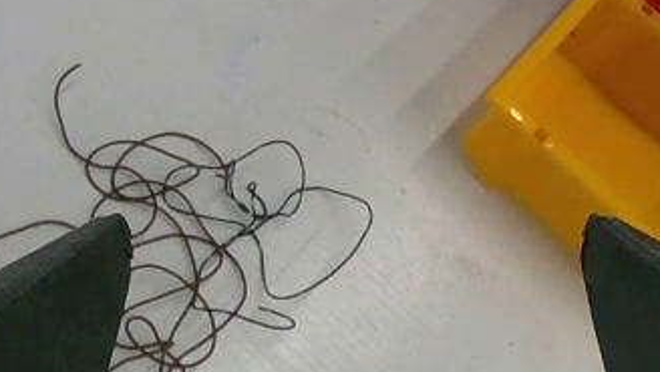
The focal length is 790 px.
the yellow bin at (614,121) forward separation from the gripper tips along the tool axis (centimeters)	25
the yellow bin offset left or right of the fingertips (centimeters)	right: 16
